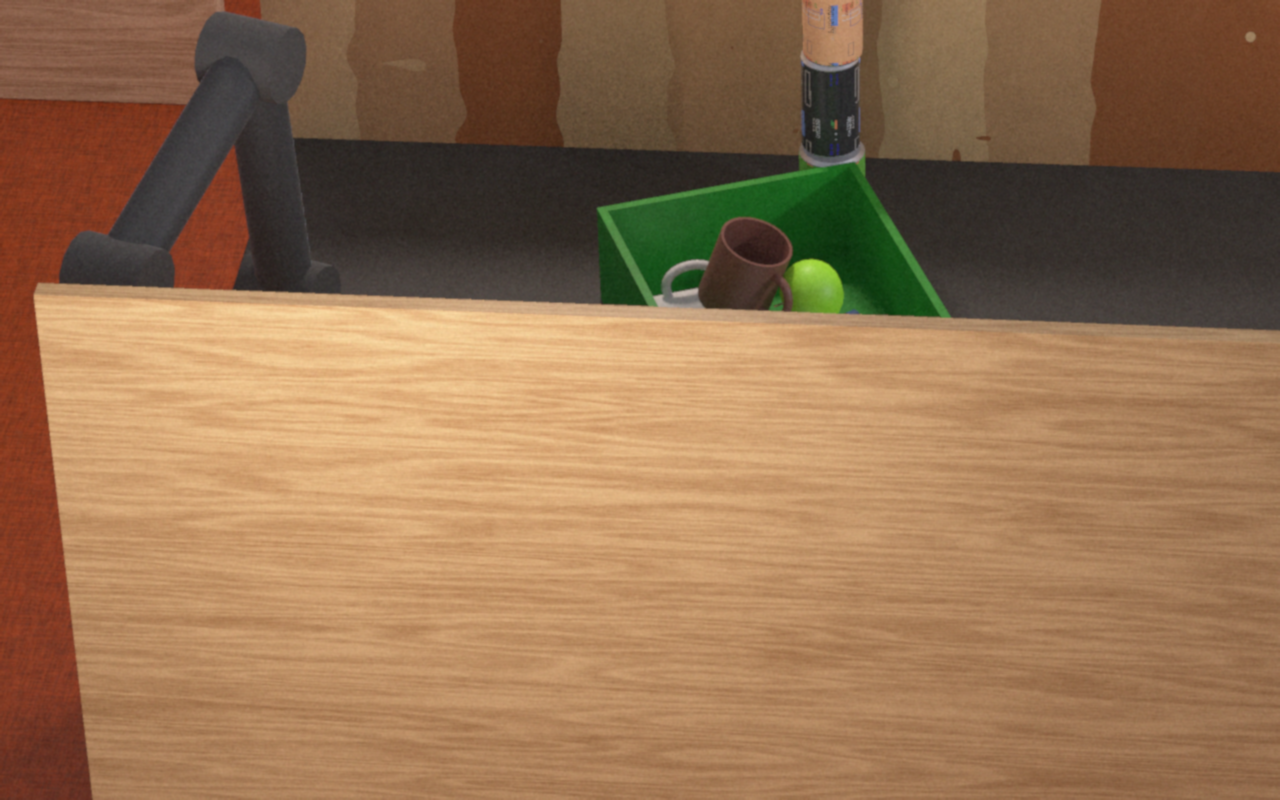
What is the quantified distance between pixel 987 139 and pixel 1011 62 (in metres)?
0.11

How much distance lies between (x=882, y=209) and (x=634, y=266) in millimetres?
292

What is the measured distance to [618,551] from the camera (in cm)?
484.2

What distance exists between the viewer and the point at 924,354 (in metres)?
4.67

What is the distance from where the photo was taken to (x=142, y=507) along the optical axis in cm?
487.5

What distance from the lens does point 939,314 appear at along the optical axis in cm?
538.5

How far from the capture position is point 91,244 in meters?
4.95

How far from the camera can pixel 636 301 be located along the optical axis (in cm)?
546.7

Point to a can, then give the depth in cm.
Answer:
(830, 109), 562.0 cm

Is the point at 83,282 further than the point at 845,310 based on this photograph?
No

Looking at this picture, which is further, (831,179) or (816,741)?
(831,179)

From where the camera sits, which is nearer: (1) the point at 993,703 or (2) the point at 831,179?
(1) the point at 993,703

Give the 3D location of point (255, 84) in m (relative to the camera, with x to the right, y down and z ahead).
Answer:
(-0.387, -0.317, 5.072)

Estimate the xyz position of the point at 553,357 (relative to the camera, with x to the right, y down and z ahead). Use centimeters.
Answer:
(-8.1, -4.0, 471.9)

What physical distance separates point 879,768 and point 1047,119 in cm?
111.7

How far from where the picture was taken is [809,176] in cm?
562.0

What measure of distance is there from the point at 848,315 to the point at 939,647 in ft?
1.25

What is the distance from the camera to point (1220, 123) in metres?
5.79
